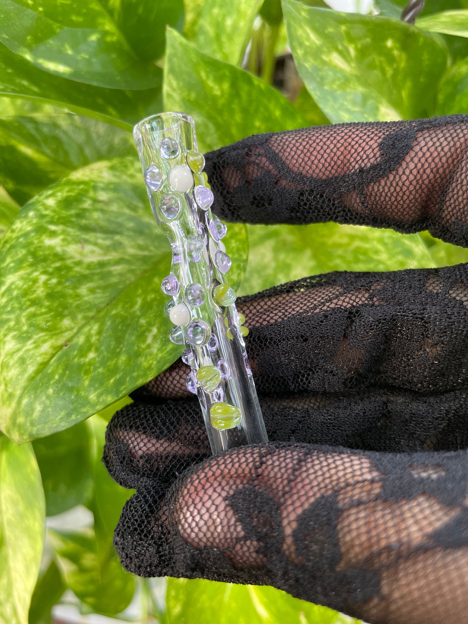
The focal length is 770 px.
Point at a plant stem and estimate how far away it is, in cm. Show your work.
Pixel: (269, 53)
Endpoints: (266, 82), (273, 25)
Apparent size = sqrt((273 - 266)^2 + (82 - 25)^2) = 57 px
Physical size ≈ 1.6 cm
Depth = focal length * physical size / apparent size = 770 * 1.6 / 57 = 21.6 cm
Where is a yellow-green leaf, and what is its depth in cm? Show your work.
Pixel: (222, 97)
Endpoints: (165, 66), (302, 127)
Apparent size = sqrt((302 - 165)^2 + (127 - 66)^2) = 150 px
Physical size ≈ 3.1 cm
Depth = focal length * physical size / apparent size = 770 * 3.1 / 150 = 15.9 cm
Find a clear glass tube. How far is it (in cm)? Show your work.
Pixel: (198, 282)
Endpoints: (161, 115), (238, 444)
Apparent size = sqrt((238 - 161)^2 + (444 - 115)^2) = 338 px
Physical size ≈ 6.0 cm
Depth = focal length * physical size / apparent size = 770 * 6.0 / 338 = 13.7 cm
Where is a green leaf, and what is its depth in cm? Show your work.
Pixel: (327, 253)
Endpoints: (248, 258), (467, 253)
Apparent size = sqrt((467 - 248)^2 + (258 - 253)^2) = 219 px
Physical size ≈ 5.0 cm
Depth = focal length * physical size / apparent size = 770 * 5.0 / 219 = 17.6 cm
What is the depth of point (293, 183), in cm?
14.2
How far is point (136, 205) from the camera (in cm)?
15.9
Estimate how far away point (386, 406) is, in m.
0.148
